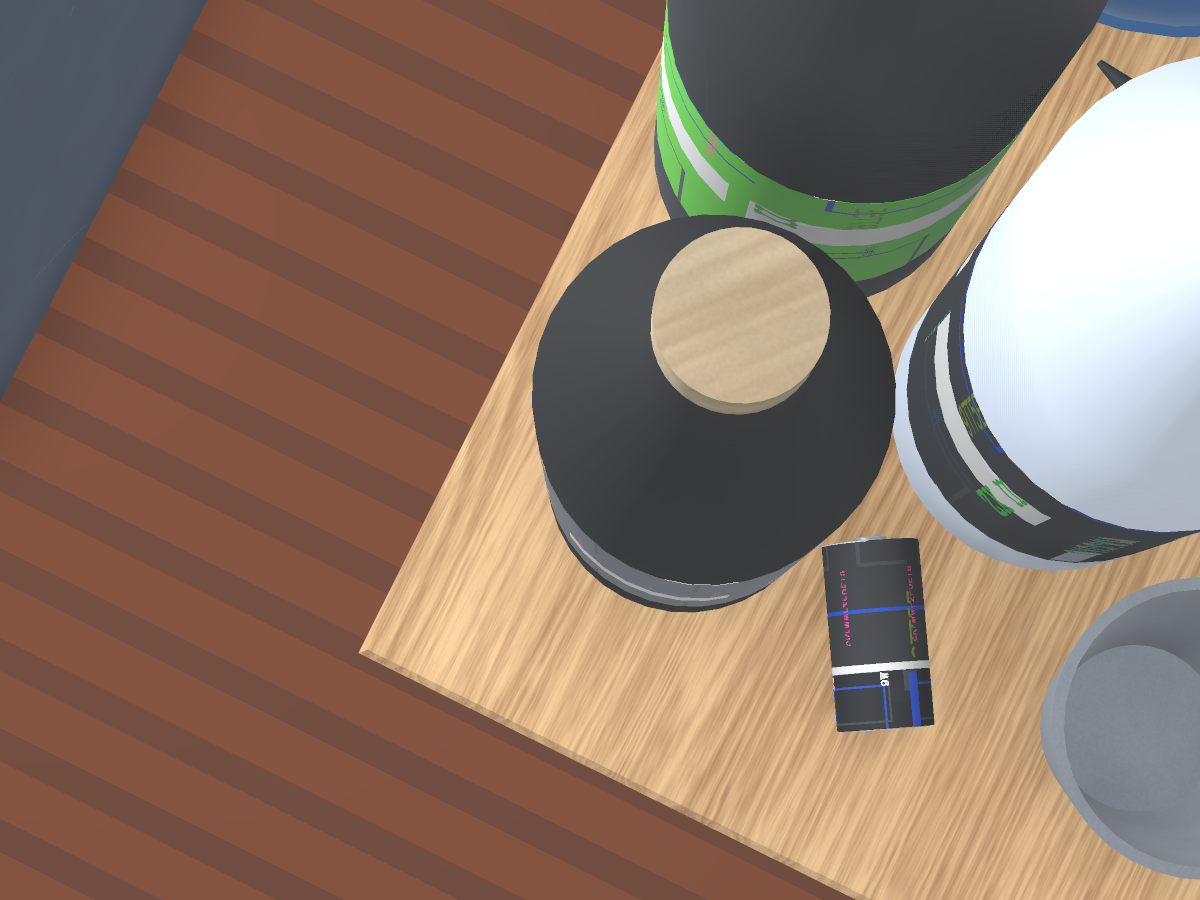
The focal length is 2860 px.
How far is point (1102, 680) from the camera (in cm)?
77.2
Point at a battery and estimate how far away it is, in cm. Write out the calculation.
Location: (877, 634)
Endpoints: (869, 536), (886, 729)
Apparent size = sqrt((886 - 869)^2 + (729 - 536)^2) = 194 px
Real size: about 5.1 cm
Distance from the camera = focal length * real size / apparent size = 2860 * 5.1 / 194 = 75.2 cm
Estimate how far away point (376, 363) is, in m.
1.463
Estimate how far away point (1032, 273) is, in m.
0.547
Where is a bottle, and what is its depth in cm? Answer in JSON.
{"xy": [709, 409], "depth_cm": 49.7}
